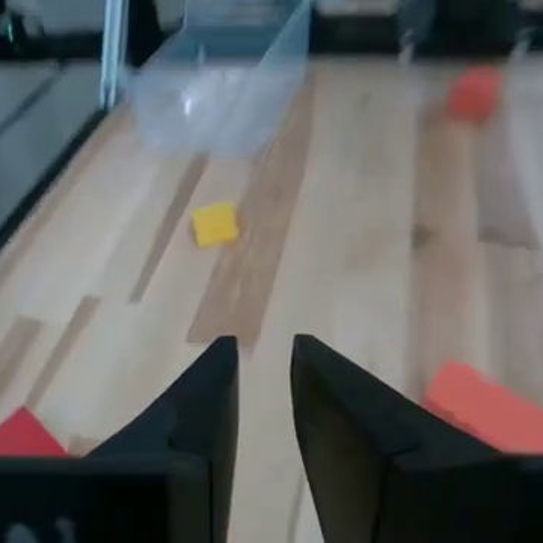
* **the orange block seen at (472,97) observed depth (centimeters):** 42.3
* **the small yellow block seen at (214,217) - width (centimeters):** 3.3
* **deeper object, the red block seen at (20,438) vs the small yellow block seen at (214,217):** small yellow block
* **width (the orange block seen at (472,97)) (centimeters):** 4.2
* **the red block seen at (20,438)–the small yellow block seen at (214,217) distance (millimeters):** 203
